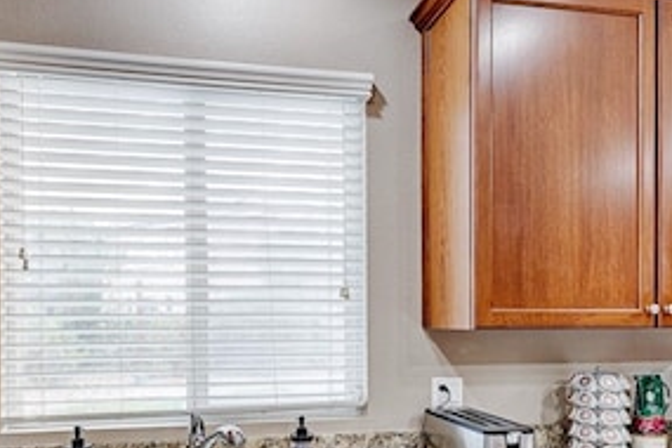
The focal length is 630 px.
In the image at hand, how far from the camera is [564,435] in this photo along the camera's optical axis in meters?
2.11

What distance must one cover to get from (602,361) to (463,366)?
51 cm

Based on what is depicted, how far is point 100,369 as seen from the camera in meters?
1.73

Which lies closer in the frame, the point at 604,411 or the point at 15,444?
the point at 15,444

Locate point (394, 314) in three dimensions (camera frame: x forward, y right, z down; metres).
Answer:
(2.03, 0.18, 0.30)

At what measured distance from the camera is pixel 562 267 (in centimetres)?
182

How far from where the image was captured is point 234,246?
6.23 ft

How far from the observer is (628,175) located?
1.91 m

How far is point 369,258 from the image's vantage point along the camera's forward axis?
2.04 meters

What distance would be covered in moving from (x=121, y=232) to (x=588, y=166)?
4.42ft

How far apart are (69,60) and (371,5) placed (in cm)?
96

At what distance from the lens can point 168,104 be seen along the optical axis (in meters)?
1.89

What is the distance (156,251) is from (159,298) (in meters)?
0.14

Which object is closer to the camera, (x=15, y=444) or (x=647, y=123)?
(x=15, y=444)

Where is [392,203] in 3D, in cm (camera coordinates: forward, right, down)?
(208, 17, -5)

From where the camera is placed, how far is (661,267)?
1907 millimetres

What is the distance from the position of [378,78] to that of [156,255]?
91cm

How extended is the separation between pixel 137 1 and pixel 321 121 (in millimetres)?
650

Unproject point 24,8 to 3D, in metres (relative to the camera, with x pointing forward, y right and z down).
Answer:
(1.84, -0.90, -0.61)

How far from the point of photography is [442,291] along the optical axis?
75.9 inches

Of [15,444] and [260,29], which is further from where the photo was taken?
[260,29]
